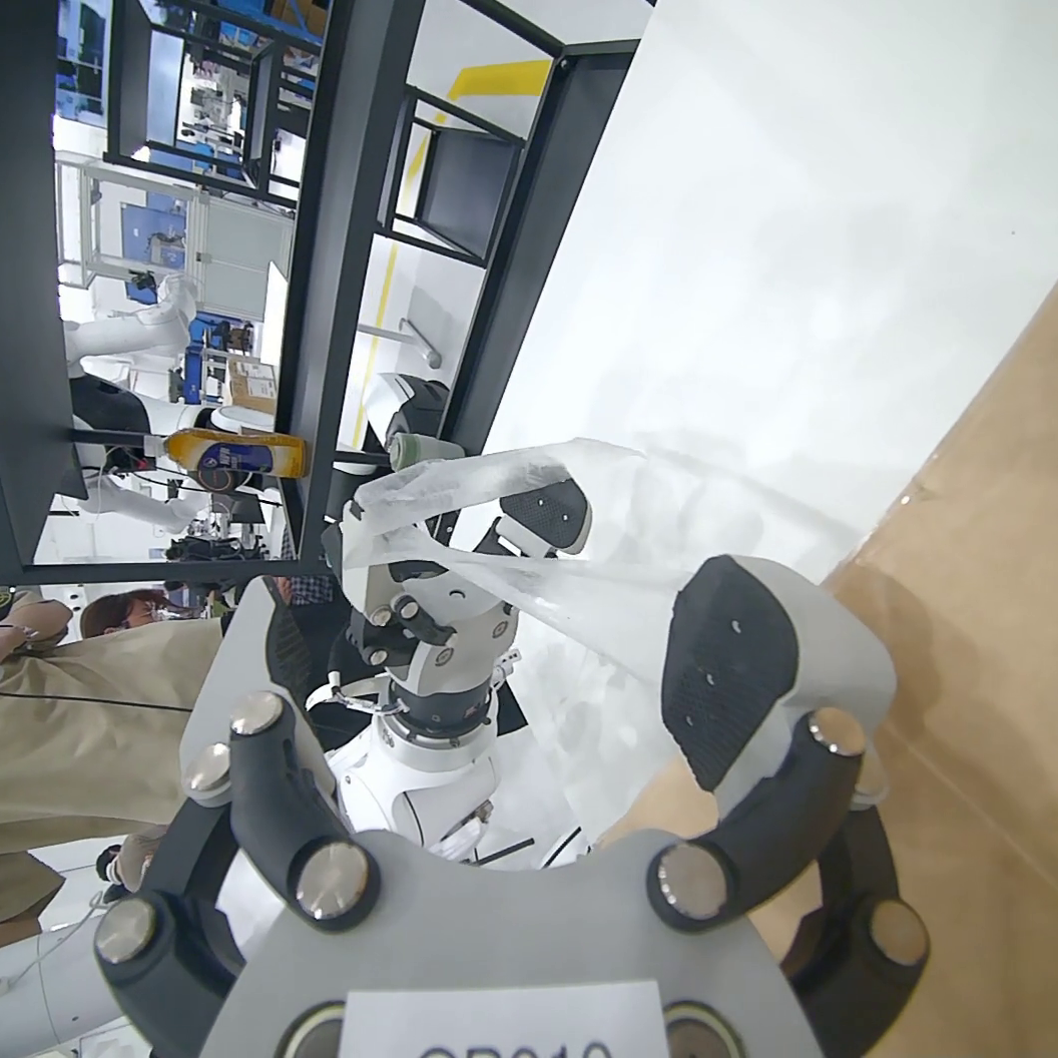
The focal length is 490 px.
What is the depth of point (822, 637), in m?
0.075
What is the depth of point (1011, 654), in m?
0.080
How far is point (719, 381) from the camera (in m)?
0.309
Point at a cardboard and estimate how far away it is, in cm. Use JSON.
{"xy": [1025, 585], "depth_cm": 7.8}
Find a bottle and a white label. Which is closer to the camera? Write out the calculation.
Bottle: at (201, 450), depth ≈ 65.9 cm
White label: at (584, 1019), depth ≈ 5.1 cm
Compare the depths: 5.1 < 65.9
Closer to the camera: white label
